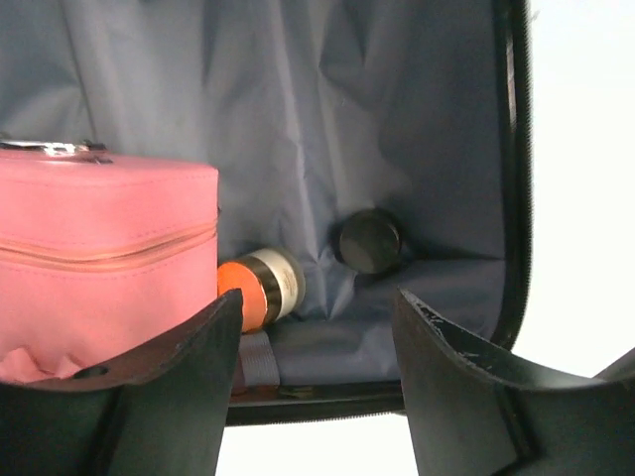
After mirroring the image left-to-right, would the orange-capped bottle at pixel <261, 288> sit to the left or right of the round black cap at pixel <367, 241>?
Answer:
right
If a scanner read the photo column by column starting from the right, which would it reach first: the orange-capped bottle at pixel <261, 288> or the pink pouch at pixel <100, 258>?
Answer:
the orange-capped bottle
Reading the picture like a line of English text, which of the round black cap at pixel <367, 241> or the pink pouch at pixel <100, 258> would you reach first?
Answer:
the pink pouch
